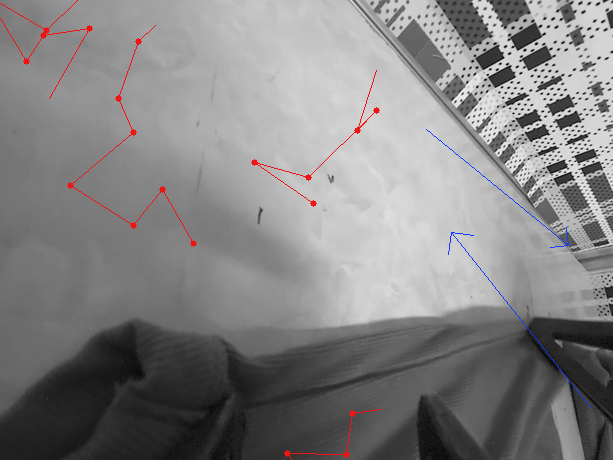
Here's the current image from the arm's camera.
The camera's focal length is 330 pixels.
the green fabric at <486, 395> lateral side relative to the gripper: Right.
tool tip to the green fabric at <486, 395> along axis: 0.078 metres.
